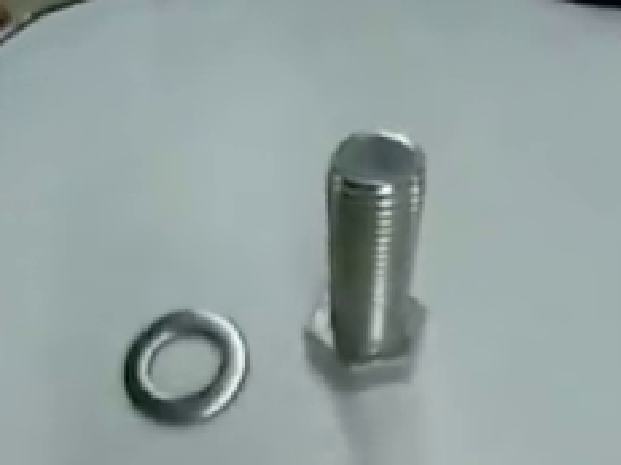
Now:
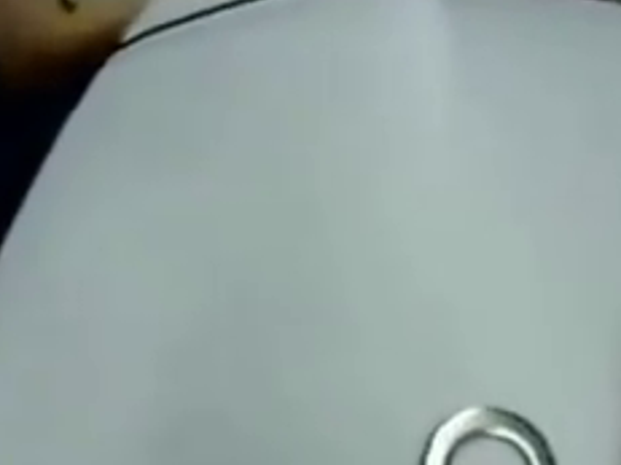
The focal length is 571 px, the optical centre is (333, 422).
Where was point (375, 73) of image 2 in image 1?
[98, 76]
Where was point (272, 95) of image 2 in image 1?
[13, 124]
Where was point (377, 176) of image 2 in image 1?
[98, 160]
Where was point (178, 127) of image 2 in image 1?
out of view
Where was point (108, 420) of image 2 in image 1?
out of view
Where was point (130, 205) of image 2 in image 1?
out of view
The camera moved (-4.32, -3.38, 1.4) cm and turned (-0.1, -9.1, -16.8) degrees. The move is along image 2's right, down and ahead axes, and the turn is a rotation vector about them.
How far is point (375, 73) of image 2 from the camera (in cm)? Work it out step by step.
Match in image 1: (98, 76)
Lens distortion: too large to triangulate
Estimated depth ≈ 22.1 cm
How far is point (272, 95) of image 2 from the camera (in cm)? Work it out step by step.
Match in image 1: (13, 124)
Lens distortion: too large to triangulate
Estimated depth ≈ 21.6 cm
